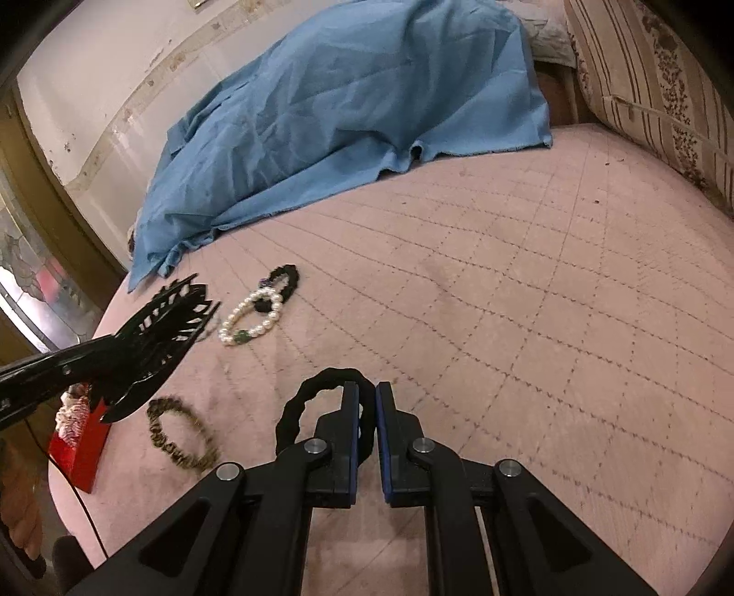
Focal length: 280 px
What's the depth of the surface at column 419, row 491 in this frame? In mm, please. 66 mm
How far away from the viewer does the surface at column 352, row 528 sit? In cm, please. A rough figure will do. 11 cm
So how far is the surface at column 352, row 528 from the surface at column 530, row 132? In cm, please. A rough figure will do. 49 cm
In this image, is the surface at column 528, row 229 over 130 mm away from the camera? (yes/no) yes
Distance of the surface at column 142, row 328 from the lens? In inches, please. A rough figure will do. 5 in
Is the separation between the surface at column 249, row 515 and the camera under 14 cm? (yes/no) yes
